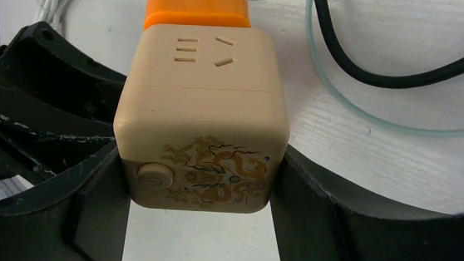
Estimate the camera's range to the beige cube plug at (198, 115).
4.0 in

